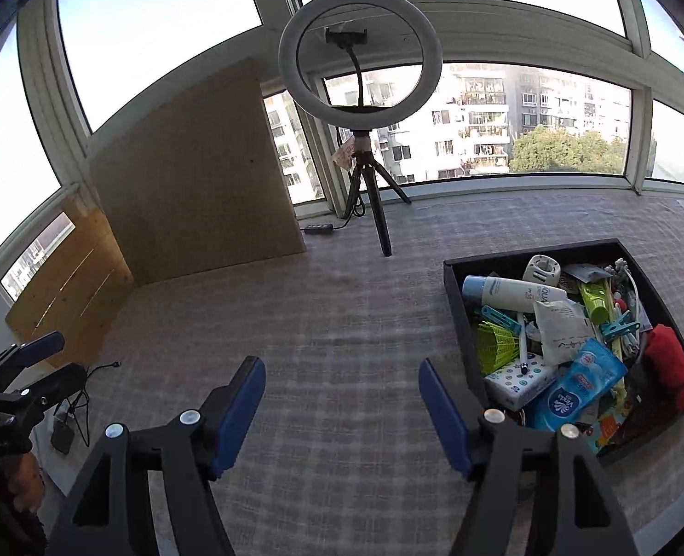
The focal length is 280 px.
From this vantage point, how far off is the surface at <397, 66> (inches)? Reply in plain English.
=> 17.0 inches from the camera.
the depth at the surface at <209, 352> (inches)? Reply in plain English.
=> Roughly 16.9 inches.
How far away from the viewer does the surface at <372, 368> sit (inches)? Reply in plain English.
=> Estimated at 13.5 inches.
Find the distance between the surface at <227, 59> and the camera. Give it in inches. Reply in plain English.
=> Around 14.7 inches.
